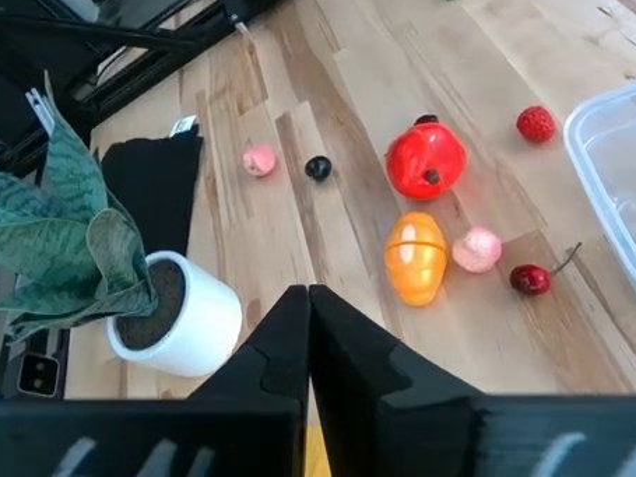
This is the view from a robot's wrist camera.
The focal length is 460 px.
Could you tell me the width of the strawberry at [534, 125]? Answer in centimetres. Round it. 3 centimetres
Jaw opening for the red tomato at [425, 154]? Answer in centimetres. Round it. 6 centimetres
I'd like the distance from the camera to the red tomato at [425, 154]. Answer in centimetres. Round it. 34 centimetres
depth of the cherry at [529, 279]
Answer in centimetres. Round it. 29 centimetres
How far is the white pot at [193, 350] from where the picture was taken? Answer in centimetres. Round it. 38 centimetres
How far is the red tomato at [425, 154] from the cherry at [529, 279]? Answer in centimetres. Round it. 11 centimetres
